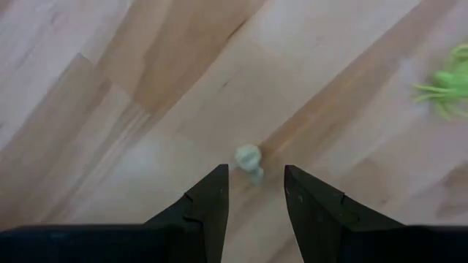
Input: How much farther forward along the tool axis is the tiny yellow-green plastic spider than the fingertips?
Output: Looks like 1.7 cm.
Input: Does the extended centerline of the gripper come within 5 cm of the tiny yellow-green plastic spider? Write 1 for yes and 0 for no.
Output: 0
